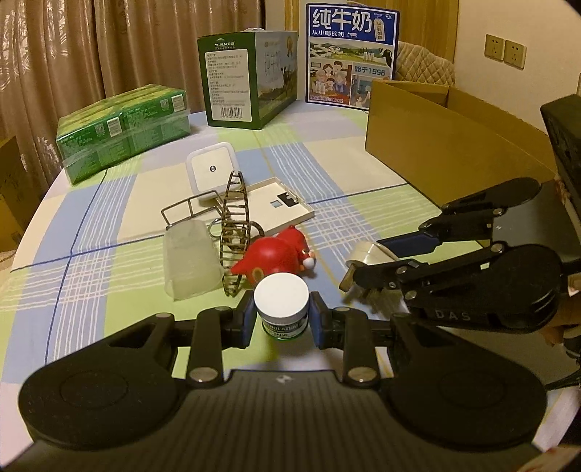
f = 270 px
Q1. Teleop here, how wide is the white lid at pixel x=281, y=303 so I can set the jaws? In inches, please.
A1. Looks like 1.1 inches.

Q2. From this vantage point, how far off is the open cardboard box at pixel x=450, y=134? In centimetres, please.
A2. Its depth is about 26.0 centimetres.

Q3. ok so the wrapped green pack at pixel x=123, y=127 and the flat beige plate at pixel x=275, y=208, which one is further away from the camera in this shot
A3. The wrapped green pack is the more distant one.

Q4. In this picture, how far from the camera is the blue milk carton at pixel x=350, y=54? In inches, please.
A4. 21.3 inches, roughly.

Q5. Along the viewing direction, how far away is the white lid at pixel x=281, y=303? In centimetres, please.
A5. Depth: 13.8 centimetres.

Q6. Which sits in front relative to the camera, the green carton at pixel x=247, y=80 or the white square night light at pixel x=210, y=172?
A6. Closer: the white square night light

